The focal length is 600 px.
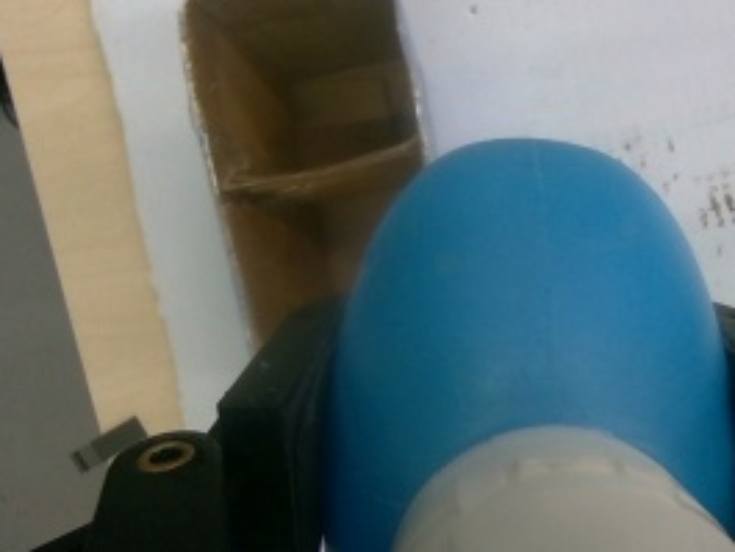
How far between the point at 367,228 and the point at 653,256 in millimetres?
378

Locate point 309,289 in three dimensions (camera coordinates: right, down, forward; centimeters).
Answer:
(-3.6, 0.9, 39.5)

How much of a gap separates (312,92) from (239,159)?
0.152 m

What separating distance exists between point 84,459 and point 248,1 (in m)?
0.425

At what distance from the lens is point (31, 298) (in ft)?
4.148

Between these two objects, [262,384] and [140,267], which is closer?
[262,384]

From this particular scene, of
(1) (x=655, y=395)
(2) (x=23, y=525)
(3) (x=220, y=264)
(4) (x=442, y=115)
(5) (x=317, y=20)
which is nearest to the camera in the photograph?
(1) (x=655, y=395)

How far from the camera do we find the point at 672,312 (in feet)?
0.251

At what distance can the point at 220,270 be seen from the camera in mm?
487

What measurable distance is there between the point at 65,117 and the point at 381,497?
0.520m

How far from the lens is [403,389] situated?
7.5 centimetres

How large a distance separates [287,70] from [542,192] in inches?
14.67

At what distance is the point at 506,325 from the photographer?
73 millimetres

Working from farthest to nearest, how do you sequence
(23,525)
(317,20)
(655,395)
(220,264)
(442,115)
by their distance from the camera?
(23,525) > (220,264) > (442,115) > (317,20) > (655,395)

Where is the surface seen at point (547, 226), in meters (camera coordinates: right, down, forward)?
(0.025, -0.007, 0.080)

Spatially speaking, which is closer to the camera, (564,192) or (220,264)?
(564,192)

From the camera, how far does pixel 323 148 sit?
45.6 cm

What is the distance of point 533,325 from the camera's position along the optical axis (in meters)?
0.073

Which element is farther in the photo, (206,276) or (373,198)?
(206,276)

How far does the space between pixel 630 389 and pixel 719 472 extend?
19 mm

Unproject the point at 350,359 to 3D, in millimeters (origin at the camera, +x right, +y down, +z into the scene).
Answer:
(-2, 12, 84)

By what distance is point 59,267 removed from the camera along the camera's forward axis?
20.68 inches

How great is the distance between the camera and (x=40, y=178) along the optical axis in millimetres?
523
